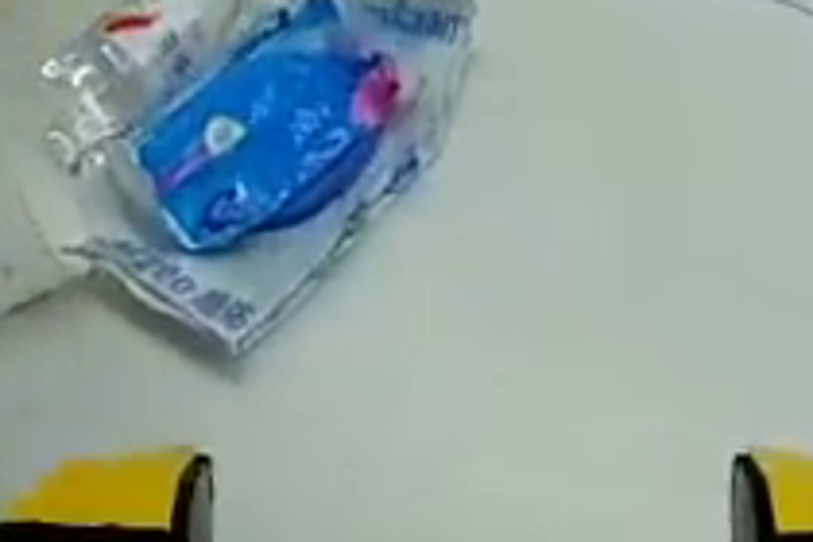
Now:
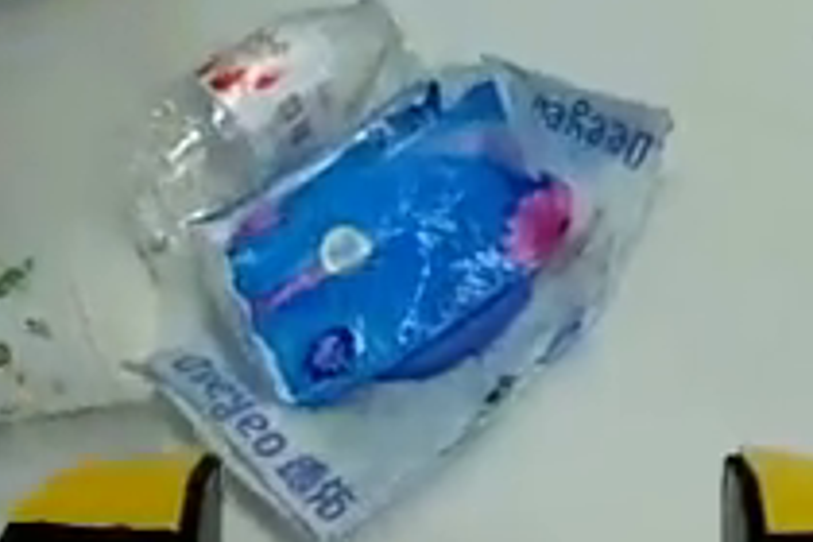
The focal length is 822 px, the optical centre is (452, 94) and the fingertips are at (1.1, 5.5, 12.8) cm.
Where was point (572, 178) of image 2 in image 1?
[398, 55]
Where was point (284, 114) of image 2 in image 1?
[166, 47]
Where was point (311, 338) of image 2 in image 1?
[206, 202]
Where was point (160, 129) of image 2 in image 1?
[68, 71]
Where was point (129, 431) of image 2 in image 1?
[69, 312]
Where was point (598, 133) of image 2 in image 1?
[417, 24]
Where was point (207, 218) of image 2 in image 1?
[113, 136]
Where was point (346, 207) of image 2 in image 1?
[222, 101]
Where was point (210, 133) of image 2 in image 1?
[109, 67]
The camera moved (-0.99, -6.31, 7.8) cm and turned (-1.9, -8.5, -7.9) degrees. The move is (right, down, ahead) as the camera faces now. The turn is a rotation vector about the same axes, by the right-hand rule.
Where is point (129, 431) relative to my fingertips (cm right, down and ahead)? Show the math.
Match in image 1: (69, 312)
Lens distortion: too large to triangulate
Depth ≈ 28.0 cm
Right of the camera ≈ -12.5 cm
Down from the camera ≈ 13.0 cm
Offset = (right, down, depth) - fingertips = (-12.5, 13.0, 28.0) - (1.1, 5.5, 12.8) = (-13.6, 7.5, 15.2) cm
Between the fingers? no
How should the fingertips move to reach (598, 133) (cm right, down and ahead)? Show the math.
Match in image 1: (417, 24)
Lens distortion: small
Without the rotation = (417, 24) rotated by (1.9, 8.5, 7.9) degrees = (551, 0)
Shift in y = 0 - 133 = -133 px
Pixels from centre = 0 - 94 = -94 px
Depth = (focal length · move down - pixels from centre · move ahead) / shift = (822 · (-6.31) - (-94) · 7.8) / (-133) = (-5186.82 - (-733.2)) / (-133) = -4453.62 / (-133) = 33.5 cm
Right of the camera = (x - centre x) · depth / focal length = (598 - 452) · 33.5 / 822 = 6.0 cm
Down from the camera = (y - centre y) · depth / focal length = (133 - 94) · 33.5 / 822 = 1.6 cm
Offset = (right, down, depth) - fingertips = (6.0, 1.6, 33.5) - (1.1, 5.5, 12.8) = (4.9, -3.9, 20.7) cm
Between the fingers? no
